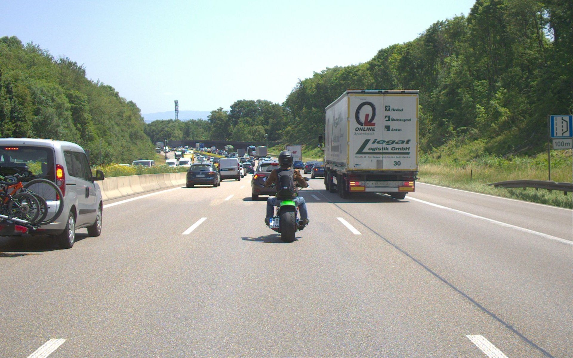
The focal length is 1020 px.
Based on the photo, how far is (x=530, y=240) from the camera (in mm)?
18974

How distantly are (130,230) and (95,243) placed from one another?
3292 millimetres

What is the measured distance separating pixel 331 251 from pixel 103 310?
705 cm

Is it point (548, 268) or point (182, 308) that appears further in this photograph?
point (548, 268)

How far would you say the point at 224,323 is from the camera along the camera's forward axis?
9.30m

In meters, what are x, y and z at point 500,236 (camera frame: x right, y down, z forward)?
(4.19, 1.18, 19.85)

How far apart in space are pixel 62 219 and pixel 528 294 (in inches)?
304

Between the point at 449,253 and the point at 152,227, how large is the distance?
8081 mm

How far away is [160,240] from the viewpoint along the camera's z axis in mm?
18570

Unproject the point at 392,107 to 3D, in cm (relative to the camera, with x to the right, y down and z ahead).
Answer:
(377, -235, 3580)

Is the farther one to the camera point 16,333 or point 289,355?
point 16,333

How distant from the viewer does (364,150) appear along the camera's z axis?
3584 cm

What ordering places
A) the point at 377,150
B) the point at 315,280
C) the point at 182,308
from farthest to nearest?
the point at 377,150
the point at 315,280
the point at 182,308

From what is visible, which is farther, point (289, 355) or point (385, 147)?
point (385, 147)

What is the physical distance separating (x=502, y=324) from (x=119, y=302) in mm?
3900

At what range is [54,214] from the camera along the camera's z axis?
15927mm

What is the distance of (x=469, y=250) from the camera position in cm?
1706

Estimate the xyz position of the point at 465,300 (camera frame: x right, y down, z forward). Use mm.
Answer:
(1937, 1330, 10967)

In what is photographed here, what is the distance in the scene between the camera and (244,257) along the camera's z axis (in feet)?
51.0

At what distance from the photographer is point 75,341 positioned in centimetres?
841

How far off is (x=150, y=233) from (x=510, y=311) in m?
11.1

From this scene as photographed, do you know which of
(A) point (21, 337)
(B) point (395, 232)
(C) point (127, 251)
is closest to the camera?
(A) point (21, 337)

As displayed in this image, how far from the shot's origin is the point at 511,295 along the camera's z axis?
1148cm
